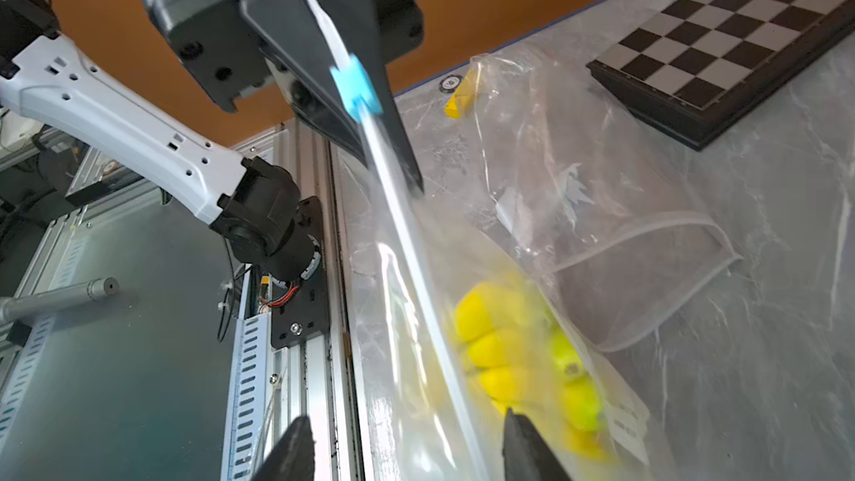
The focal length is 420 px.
The blue slider @ (355, 89) sits on which side of the fingers, left or right? left
Please report the distance between the lens and the blue slider @ (355, 89). 13.5 centimetres
End effector frame, image vertical: up or down toward the blue slider @ (355, 89)? up
